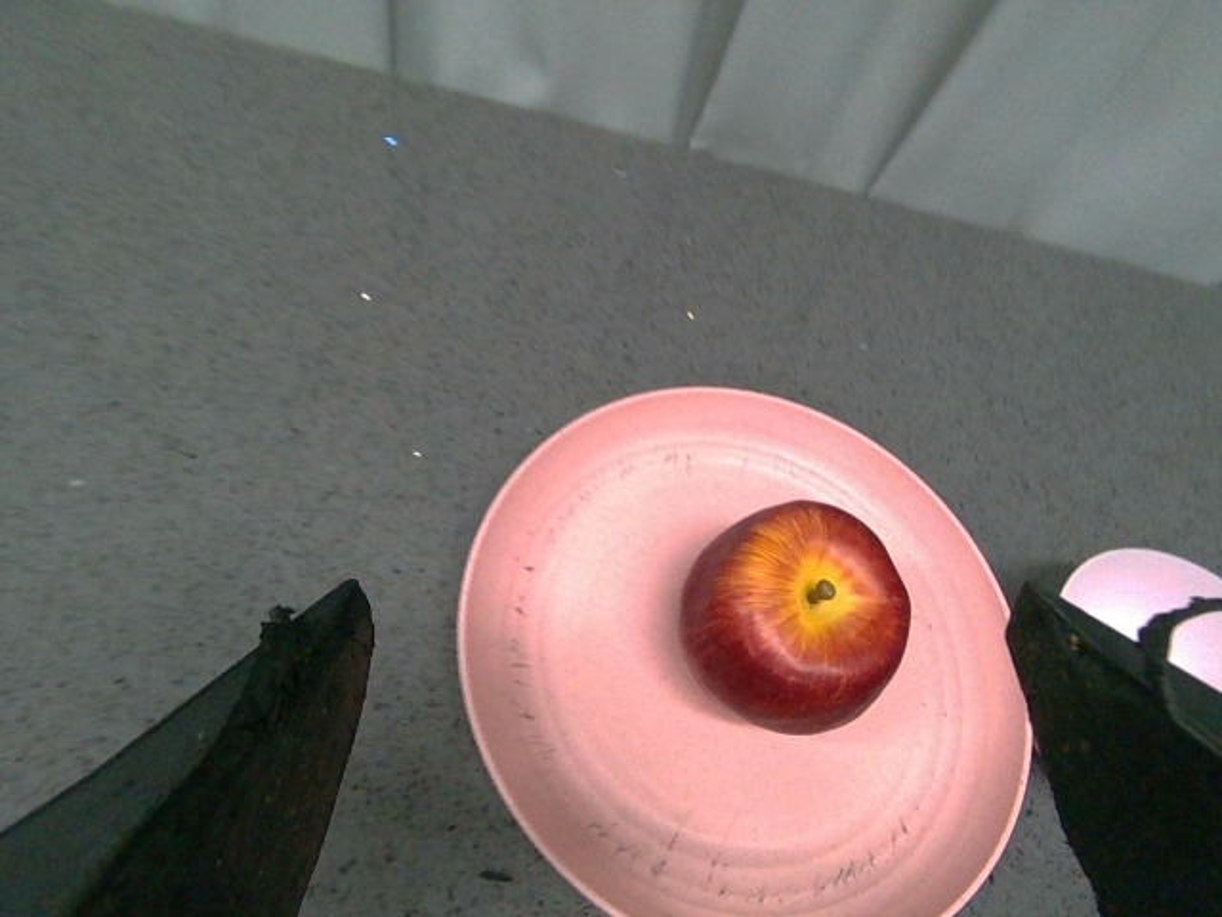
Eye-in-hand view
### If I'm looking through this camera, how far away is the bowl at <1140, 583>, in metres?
0.334 m

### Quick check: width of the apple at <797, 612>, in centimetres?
7.7 cm

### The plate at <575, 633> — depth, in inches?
11.9 in

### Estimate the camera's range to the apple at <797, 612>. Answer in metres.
0.247 m

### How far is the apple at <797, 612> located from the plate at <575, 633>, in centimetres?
9.4 cm

